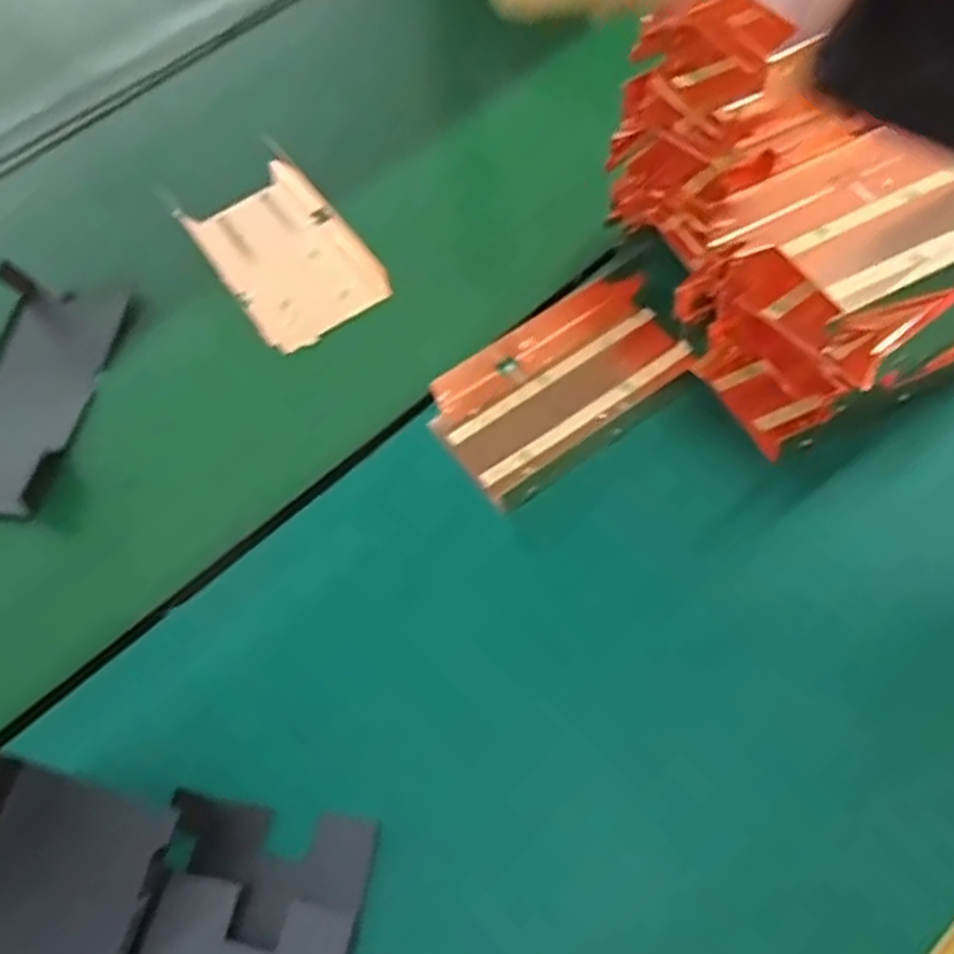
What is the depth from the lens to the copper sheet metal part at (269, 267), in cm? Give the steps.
Edge pixels: (270, 161), (375, 306)
Actual size across the view ≈ 12.3 cm
Size in the image = √((375 - 270)² + (306 - 161)²) = 179 px
Focal length ≈ 810 px
Distance from the camera = focal length · actual size / size in the image = 810 · 12.3 / 179 = 55.7 cm
